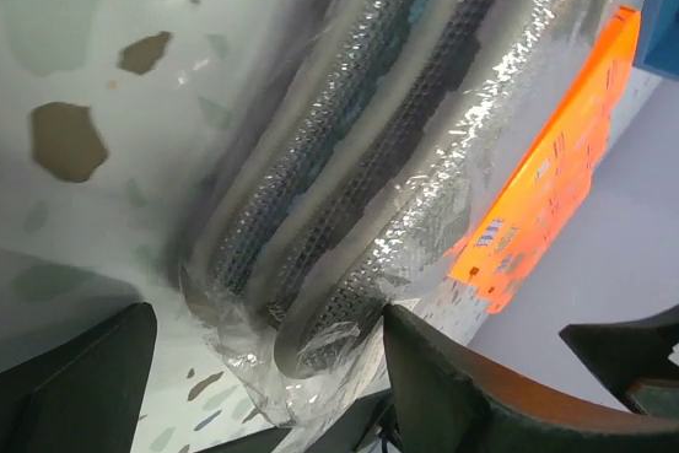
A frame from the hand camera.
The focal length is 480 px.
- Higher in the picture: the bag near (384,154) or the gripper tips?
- the bag near (384,154)
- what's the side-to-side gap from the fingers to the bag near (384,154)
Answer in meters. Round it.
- right by 0.03 meters
